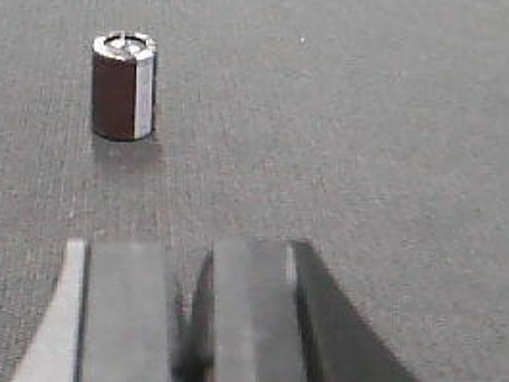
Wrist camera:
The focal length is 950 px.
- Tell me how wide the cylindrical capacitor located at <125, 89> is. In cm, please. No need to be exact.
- Approximately 3 centimetres.
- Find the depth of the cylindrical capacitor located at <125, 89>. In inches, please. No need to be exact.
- Approximately 16 inches.
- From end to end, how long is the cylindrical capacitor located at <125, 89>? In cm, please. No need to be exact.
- Approximately 5 centimetres.
